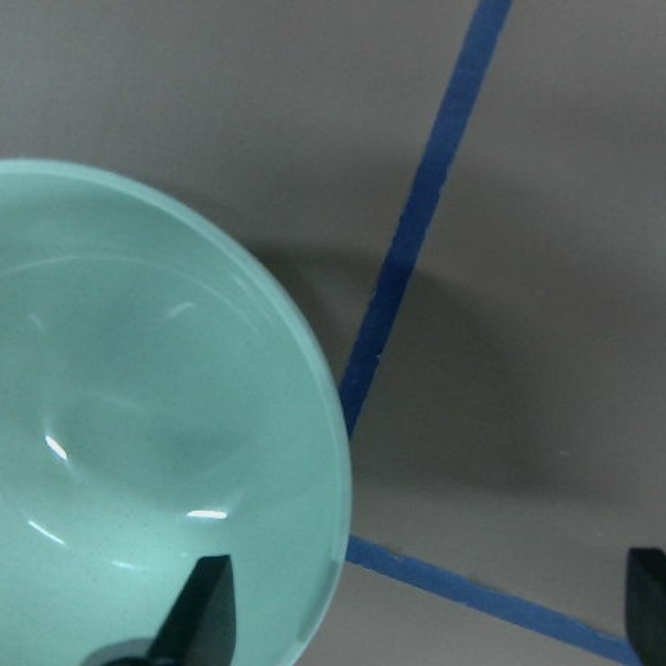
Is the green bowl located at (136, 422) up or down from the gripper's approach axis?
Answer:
up
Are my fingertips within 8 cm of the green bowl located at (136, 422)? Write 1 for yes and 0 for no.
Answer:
0
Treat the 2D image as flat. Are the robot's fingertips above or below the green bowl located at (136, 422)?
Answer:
below
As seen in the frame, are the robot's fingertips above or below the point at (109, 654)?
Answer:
above
